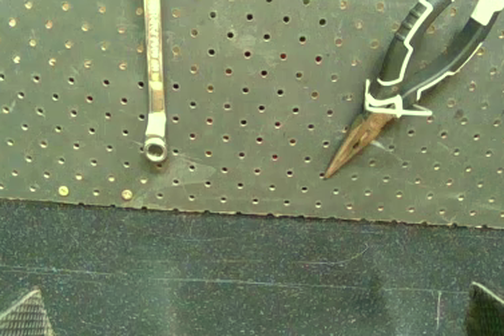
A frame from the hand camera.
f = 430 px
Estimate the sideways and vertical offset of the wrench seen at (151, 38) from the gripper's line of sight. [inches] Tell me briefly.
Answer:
About 3 inches to the left and 0 inches up.
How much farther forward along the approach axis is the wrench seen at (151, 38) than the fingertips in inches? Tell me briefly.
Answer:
Around 9 inches forward.
